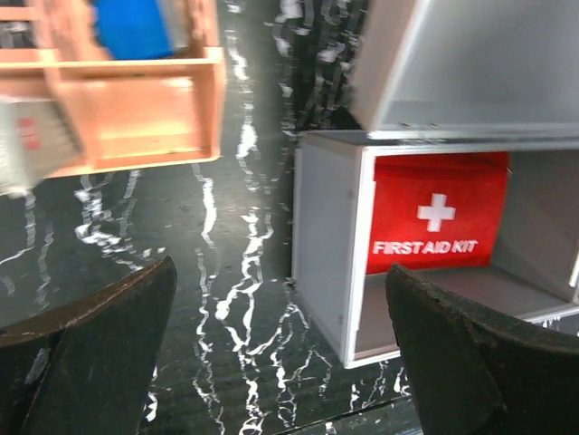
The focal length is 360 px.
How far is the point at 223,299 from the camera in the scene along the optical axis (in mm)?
341

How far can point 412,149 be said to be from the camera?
0.21 meters

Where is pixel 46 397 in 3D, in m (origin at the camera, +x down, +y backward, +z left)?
(0.035, -0.069, 0.047)

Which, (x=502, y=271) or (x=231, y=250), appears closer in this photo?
(x=231, y=250)

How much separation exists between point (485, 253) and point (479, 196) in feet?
0.23

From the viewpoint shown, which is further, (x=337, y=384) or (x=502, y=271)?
(x=337, y=384)

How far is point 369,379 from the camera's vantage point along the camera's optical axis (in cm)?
44.3

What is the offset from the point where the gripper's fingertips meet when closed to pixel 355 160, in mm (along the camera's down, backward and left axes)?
(-55, -67, -46)

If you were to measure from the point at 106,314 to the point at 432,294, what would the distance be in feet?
0.29

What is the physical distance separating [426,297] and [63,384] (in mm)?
94

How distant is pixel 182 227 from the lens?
0.30 meters

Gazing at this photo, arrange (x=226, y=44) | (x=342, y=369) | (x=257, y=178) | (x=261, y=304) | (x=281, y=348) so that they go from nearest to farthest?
(x=226, y=44), (x=257, y=178), (x=261, y=304), (x=281, y=348), (x=342, y=369)

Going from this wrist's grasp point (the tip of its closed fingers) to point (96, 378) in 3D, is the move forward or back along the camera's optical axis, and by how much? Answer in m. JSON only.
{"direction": "back", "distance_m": 0.062}

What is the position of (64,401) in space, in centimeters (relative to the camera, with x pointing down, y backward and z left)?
(3.9, -7.5, 4.7)

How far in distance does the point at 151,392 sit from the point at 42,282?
5.98 inches

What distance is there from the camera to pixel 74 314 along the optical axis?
86 millimetres

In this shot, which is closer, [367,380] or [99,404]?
[99,404]

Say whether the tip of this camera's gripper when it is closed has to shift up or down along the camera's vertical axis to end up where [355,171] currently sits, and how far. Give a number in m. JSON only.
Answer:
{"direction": "up", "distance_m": 0.048}

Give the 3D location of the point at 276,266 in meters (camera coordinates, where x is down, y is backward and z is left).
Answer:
(0.046, -0.348, 0.006)

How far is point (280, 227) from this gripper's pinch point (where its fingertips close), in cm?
18.7

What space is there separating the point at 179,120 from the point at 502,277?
0.36m

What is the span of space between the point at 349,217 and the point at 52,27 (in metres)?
0.20

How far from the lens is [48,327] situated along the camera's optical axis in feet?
0.25

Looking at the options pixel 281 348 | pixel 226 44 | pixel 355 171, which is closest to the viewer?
pixel 355 171

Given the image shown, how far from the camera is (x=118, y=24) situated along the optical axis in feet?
0.73

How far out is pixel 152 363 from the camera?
124 millimetres

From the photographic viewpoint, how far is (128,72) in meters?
0.22
